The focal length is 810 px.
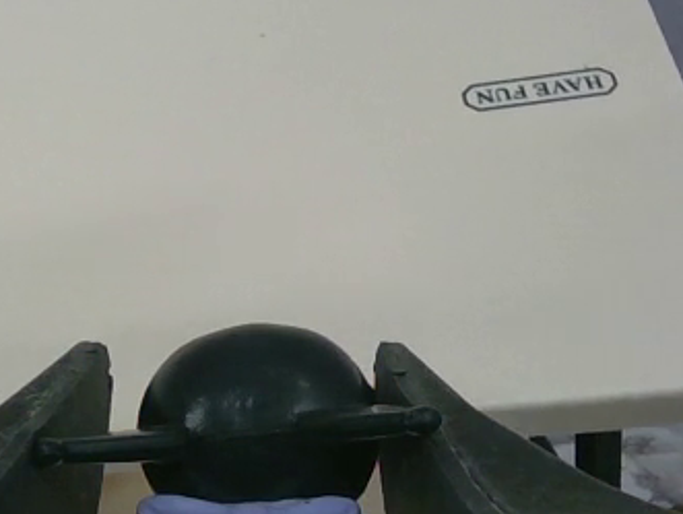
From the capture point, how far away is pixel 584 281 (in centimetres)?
19.8

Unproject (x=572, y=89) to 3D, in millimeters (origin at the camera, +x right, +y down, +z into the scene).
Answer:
(63, -46, 228)

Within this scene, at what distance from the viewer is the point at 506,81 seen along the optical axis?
231 mm

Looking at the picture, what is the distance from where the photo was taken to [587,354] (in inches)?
7.40

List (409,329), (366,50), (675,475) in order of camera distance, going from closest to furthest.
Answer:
(409,329) → (366,50) → (675,475)

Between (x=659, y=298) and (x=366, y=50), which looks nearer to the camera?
(x=659, y=298)

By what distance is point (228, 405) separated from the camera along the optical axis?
0.392 feet

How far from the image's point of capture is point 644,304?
0.638 feet

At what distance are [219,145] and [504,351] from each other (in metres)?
0.093

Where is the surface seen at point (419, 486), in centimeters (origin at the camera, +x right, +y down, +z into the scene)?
(1.0, 3.0, 10.9)

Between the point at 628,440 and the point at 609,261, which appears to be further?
the point at 628,440

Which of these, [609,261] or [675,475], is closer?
[609,261]

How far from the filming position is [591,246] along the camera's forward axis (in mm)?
203

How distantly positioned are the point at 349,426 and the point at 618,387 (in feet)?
0.296

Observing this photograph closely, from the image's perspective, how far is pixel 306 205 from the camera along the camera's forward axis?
210mm

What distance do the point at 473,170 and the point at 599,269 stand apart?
1.60 inches

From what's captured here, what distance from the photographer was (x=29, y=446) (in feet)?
0.318

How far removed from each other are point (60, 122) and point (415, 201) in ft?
0.333

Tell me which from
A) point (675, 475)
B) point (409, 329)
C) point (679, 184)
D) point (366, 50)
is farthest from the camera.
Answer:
point (675, 475)

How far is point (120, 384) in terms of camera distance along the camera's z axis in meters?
0.183

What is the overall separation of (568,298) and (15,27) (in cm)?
17.9

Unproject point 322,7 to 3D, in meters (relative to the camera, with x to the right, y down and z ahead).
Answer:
(-0.006, -0.076, 0.246)
